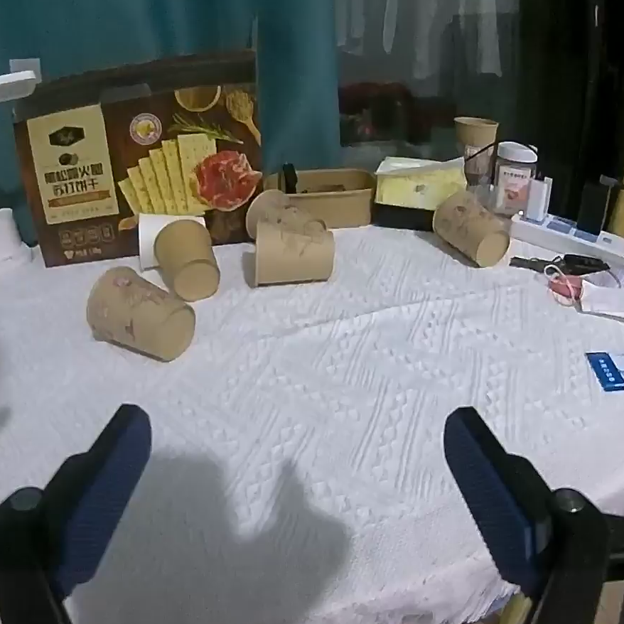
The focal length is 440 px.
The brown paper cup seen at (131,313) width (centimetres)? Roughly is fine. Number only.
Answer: 6
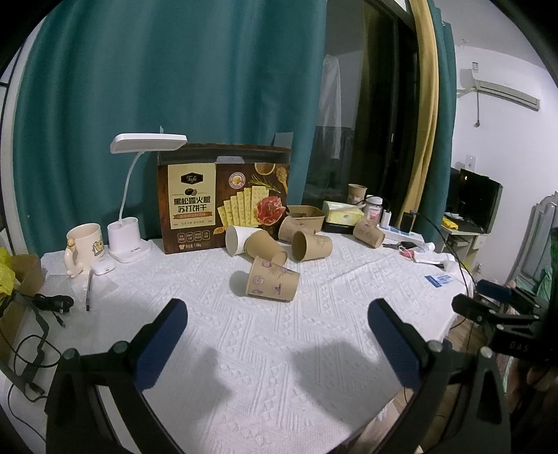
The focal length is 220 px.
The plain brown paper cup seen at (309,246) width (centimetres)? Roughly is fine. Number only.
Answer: 6
